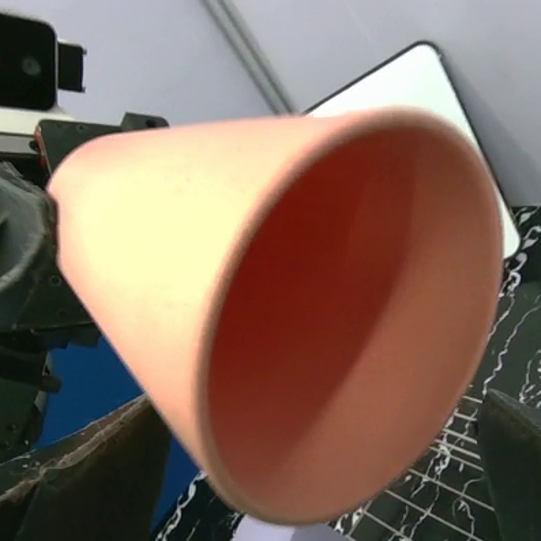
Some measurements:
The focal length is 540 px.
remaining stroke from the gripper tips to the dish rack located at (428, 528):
107 mm.
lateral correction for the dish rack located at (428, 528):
Right.
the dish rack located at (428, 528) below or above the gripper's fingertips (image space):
Below.
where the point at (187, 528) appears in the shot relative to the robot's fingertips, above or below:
Below.
